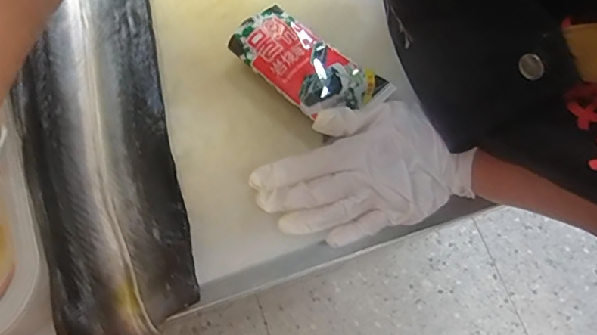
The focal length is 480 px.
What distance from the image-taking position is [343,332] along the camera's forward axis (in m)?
1.17

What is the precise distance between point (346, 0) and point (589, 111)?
294 mm

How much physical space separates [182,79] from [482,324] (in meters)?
1.07

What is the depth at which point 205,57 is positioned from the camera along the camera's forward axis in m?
0.43

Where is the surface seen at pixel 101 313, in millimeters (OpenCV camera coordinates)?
(-139, 102, 334)

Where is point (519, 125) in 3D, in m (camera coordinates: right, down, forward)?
(0.117, -0.022, 0.266)

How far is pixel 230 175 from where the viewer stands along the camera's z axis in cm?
39.9

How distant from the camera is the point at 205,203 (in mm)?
386

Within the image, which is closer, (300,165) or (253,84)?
(300,165)

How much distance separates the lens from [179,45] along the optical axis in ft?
1.42

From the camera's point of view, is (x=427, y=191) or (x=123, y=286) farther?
(x=427, y=191)

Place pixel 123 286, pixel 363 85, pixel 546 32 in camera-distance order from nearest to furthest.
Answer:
pixel 546 32 < pixel 123 286 < pixel 363 85

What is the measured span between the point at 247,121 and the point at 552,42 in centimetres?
25.1

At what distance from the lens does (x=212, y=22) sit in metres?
0.45

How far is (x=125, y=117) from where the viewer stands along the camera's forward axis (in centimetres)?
38.6

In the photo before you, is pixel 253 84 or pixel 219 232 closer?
pixel 219 232

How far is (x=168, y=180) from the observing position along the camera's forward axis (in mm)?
383

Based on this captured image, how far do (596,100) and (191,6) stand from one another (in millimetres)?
348

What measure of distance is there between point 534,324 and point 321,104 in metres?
1.10

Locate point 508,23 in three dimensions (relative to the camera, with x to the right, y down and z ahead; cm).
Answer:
(10.1, -7.0, 23.9)

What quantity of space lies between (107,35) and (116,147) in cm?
10.6

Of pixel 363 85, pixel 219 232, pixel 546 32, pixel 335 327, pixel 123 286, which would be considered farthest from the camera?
pixel 335 327

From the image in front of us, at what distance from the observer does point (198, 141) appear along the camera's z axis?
0.41 m
